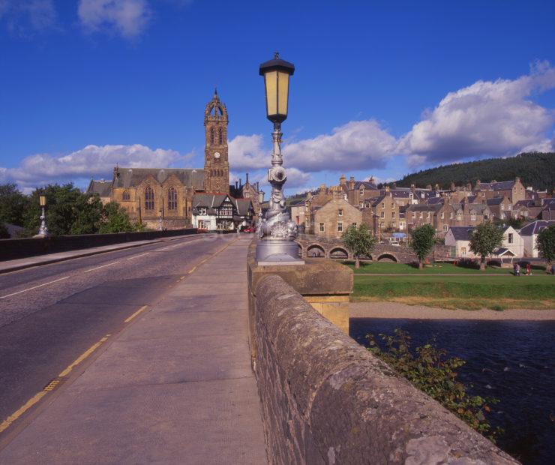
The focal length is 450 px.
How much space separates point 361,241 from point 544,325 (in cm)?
2755

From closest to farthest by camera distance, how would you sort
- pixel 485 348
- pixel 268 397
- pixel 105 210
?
pixel 268 397 < pixel 485 348 < pixel 105 210

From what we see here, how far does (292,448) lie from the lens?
2.59 metres

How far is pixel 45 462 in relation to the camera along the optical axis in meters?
3.72

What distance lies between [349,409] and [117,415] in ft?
11.9

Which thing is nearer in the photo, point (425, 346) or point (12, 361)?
point (12, 361)

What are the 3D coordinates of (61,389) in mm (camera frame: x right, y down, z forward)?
(-2550, 1858, 5332)

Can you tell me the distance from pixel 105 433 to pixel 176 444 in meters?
0.76

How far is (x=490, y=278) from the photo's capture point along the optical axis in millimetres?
51094

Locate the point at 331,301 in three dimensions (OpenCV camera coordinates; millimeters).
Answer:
(643, 811, 5328)

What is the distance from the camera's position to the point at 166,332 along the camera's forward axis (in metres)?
7.70

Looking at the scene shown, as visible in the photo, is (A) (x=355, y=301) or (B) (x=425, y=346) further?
(A) (x=355, y=301)

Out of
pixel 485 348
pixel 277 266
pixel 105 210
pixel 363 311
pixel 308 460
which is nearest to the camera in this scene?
pixel 308 460

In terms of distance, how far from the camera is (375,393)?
165 cm

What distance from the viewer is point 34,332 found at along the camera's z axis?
321 inches

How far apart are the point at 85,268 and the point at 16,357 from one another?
13413 mm

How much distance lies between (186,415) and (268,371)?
1243mm

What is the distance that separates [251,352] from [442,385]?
215 inches

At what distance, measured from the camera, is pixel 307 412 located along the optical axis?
210cm

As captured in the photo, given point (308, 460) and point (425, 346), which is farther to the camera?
point (425, 346)

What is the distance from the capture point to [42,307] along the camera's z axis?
1055 centimetres

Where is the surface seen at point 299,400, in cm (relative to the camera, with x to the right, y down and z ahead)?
(11, 86, 230)

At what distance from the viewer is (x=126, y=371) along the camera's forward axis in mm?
5809
